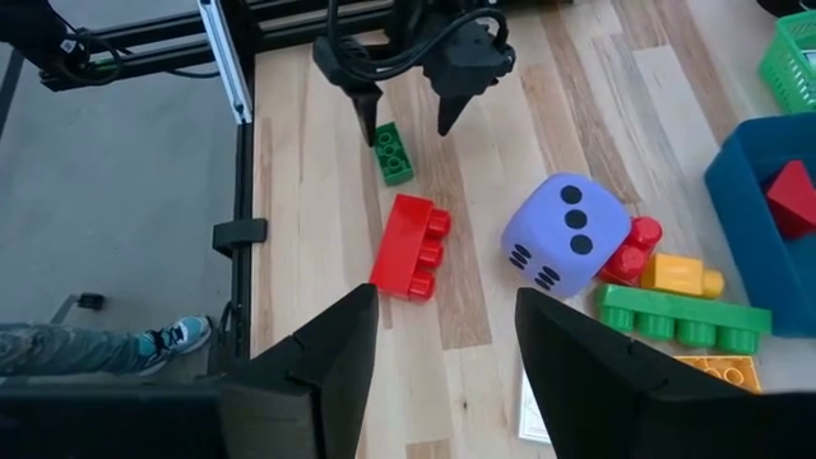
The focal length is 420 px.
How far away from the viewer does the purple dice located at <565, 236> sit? 32.4 cm.
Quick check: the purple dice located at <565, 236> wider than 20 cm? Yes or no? No.
